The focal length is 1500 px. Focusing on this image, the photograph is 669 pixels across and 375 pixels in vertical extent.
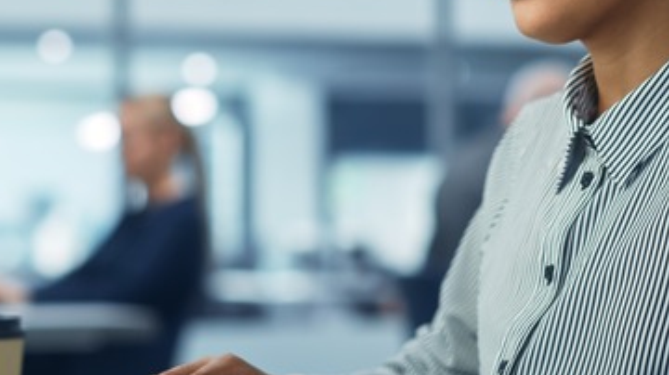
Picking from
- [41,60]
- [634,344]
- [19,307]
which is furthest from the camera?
[41,60]

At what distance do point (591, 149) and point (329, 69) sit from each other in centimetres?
456

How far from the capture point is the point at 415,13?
18.9 ft

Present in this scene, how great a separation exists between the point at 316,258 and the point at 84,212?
0.88 m

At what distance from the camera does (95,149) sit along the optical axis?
18.0ft

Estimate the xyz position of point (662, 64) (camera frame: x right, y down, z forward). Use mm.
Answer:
(312, -117, 1413)

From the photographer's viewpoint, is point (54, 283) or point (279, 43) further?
point (279, 43)

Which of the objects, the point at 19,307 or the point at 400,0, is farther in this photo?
the point at 400,0

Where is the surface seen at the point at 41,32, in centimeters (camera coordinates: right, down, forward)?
(-108, -57, 550)

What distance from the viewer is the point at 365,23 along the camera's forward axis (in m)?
5.81

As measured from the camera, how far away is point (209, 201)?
13.7 feet

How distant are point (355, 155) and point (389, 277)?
502 mm

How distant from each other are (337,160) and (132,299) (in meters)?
2.08

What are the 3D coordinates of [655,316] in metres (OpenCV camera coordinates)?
(0.26, 0.10, 1.22)

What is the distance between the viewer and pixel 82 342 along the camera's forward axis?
3449mm

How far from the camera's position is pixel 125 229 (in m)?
4.07

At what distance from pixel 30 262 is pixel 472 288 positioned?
4070 millimetres

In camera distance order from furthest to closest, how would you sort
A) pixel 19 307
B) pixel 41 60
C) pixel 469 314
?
pixel 41 60 > pixel 19 307 > pixel 469 314

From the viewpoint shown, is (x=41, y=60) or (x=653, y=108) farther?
(x=41, y=60)

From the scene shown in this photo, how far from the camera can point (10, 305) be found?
3819 millimetres

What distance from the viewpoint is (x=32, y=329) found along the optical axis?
323 cm

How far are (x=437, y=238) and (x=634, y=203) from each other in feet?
8.28

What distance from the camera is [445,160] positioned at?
224 inches
